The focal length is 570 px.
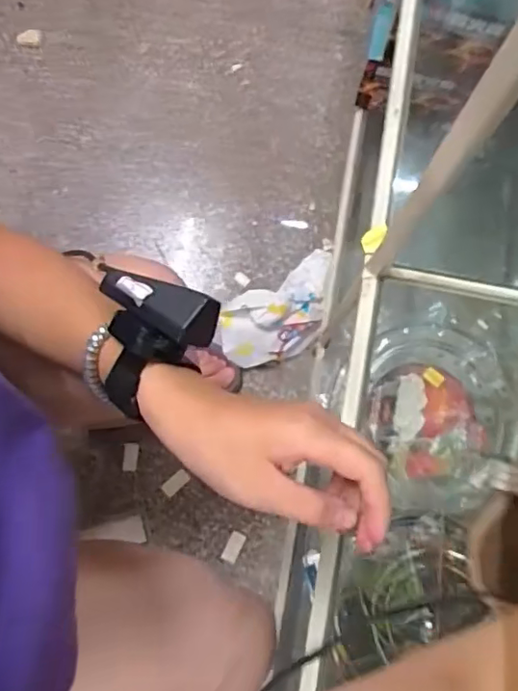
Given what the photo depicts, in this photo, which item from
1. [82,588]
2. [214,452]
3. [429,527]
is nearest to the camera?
[214,452]

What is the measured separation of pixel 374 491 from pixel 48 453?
189 millimetres

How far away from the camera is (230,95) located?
0.951 meters

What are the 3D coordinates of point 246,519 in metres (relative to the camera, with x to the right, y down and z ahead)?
(-0.016, 0.251, 0.839)

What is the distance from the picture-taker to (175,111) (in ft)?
3.109

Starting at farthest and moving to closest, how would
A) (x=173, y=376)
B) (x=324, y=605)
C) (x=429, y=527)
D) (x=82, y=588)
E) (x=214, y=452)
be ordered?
1. (x=429, y=527)
2. (x=82, y=588)
3. (x=324, y=605)
4. (x=173, y=376)
5. (x=214, y=452)

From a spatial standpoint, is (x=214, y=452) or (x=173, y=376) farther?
(x=173, y=376)

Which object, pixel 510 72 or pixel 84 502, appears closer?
pixel 510 72

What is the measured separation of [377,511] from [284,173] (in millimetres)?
728

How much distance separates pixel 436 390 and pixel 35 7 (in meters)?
0.956

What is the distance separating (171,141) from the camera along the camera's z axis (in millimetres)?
936

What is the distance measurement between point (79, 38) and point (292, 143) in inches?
16.78

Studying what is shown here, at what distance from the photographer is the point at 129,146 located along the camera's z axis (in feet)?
3.077

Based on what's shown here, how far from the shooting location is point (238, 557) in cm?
82.2

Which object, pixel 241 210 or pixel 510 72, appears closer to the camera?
pixel 510 72

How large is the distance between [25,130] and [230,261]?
420 millimetres

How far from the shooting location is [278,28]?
38.53 inches

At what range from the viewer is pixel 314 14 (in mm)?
979

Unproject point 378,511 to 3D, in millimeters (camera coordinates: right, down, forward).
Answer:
(62, 85, 295)

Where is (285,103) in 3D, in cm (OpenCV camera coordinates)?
(4.5, -41.1, 94.0)

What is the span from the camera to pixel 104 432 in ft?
2.782

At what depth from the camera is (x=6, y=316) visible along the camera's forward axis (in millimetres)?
378

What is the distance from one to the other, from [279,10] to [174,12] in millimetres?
188
